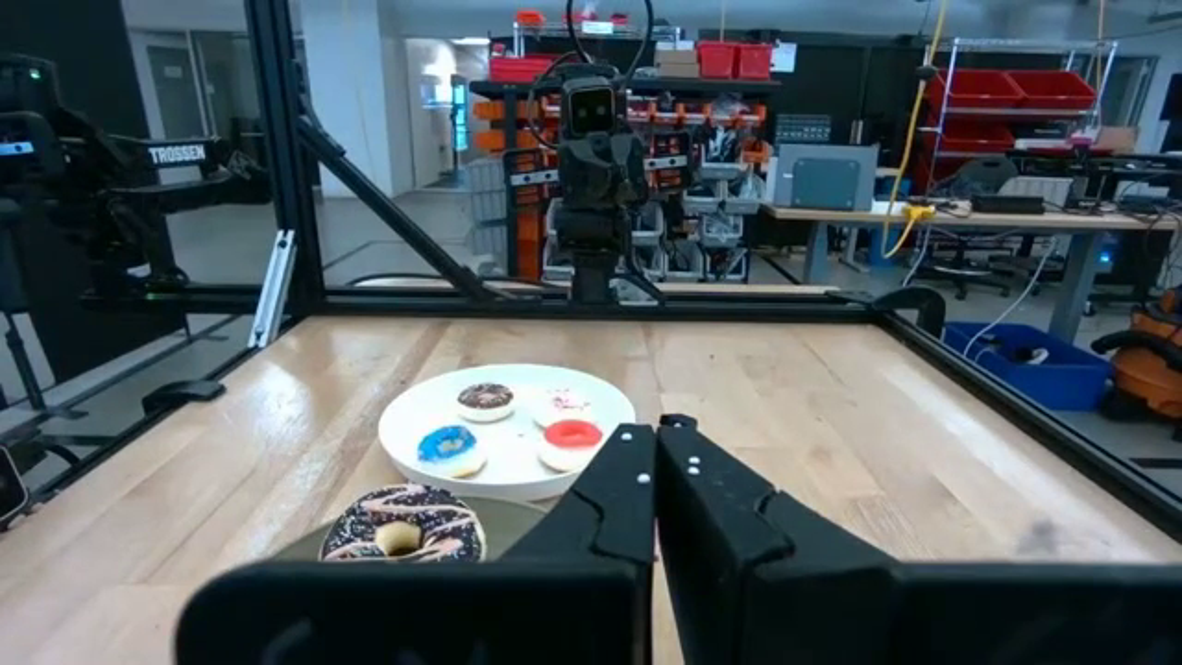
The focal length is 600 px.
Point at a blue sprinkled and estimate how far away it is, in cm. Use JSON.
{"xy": [449, 442], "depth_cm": 42.4}
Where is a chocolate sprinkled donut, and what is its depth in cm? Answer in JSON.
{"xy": [409, 525], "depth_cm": 31.5}
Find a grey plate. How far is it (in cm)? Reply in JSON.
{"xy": [510, 518], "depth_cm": 34.9}
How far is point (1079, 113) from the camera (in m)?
3.154
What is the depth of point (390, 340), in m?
0.672
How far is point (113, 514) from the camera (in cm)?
37.4
